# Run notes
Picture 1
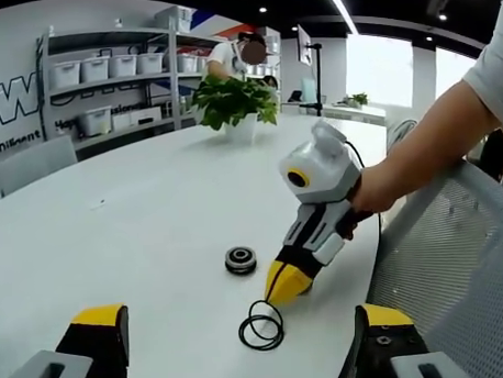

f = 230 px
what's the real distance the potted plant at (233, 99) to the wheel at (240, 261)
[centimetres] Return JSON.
{"estimate_cm": 74.0}
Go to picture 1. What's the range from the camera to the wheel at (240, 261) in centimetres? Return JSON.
{"estimate_cm": 30.1}
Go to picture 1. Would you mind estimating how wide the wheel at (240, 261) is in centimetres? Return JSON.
{"estimate_cm": 4.1}
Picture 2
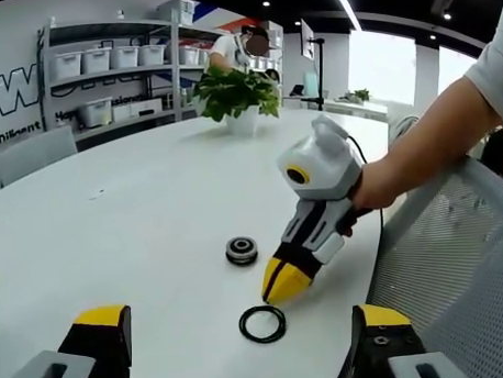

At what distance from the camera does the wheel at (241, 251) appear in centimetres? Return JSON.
{"estimate_cm": 29.7}
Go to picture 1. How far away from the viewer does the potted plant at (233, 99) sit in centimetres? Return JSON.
{"estimate_cm": 85.8}
